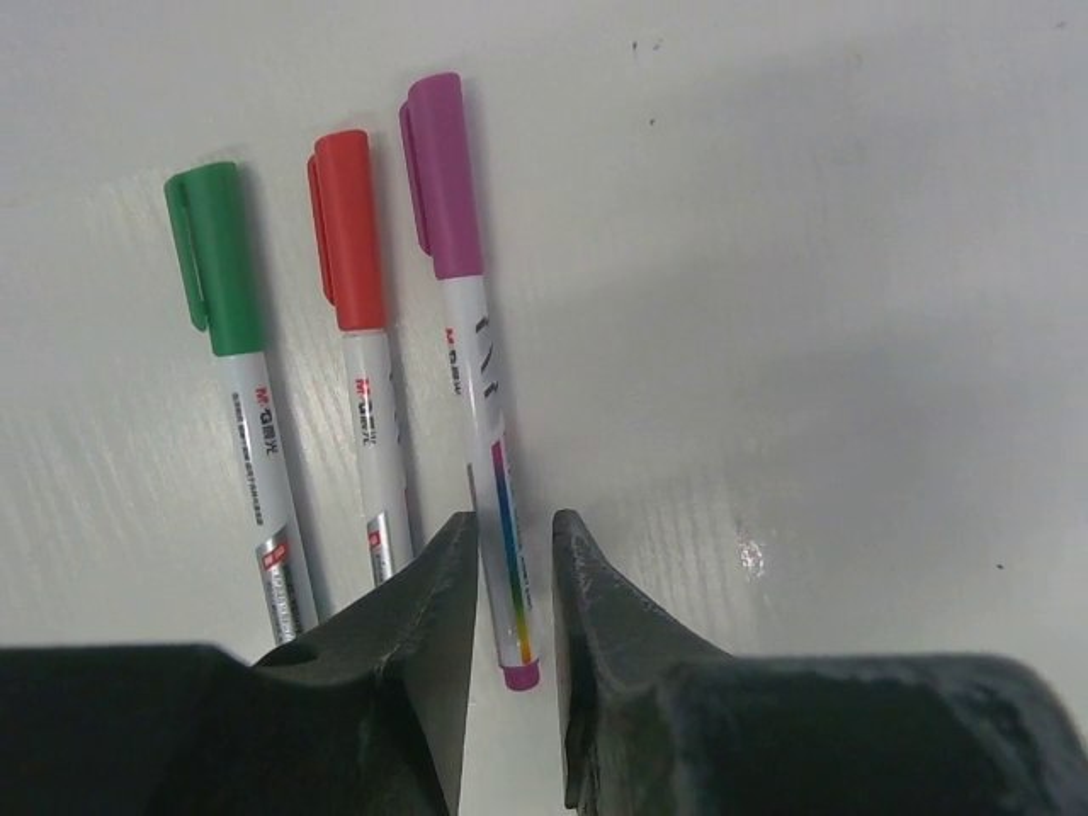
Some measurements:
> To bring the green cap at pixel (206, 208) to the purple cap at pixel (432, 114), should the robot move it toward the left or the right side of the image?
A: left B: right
B
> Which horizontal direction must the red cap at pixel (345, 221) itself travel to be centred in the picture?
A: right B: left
A
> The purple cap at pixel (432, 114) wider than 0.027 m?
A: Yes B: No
B
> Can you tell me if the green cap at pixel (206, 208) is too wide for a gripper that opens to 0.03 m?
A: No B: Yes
A
